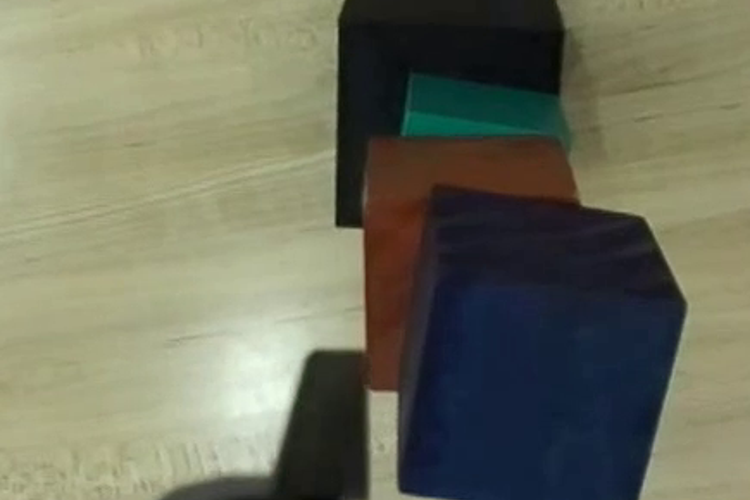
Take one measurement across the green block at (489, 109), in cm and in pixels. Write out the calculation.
True size: about 4.5 cm
Endpoints: (405, 104), (562, 114)
Size in the image = sqrt((562 - 405)^2 + (114 - 104)^2) = 157 px
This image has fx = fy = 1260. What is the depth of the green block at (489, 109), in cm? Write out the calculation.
Depth = focal length * true size / size in the image = 1260 * 4.5 / 157 = 36.1 cm
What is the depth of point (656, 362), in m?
0.234
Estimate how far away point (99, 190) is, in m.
0.458
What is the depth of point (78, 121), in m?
0.447
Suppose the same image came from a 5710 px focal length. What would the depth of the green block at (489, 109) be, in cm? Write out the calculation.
Depth = focal length * true size / size in the image = 5710 * 4.5 / 157 = 163.7 cm
